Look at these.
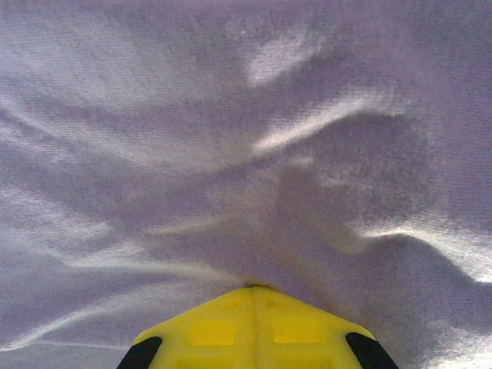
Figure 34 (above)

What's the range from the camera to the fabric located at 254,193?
7.8cm
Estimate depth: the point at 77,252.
9.0cm
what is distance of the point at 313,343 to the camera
6.1cm
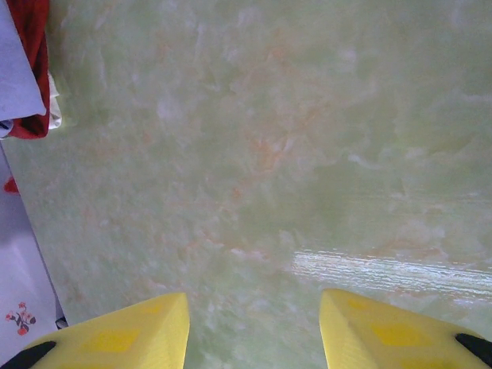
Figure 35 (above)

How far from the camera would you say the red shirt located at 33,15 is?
34.6cm
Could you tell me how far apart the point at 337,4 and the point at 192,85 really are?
13.1cm
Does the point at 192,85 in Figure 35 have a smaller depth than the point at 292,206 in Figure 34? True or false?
False
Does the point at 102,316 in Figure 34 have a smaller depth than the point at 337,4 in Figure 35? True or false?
True
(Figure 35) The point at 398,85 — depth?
17.3cm
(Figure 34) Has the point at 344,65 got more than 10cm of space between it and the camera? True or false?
False
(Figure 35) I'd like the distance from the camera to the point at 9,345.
64.2cm
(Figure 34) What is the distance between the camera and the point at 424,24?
6.1cm
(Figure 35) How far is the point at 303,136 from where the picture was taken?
21.7cm
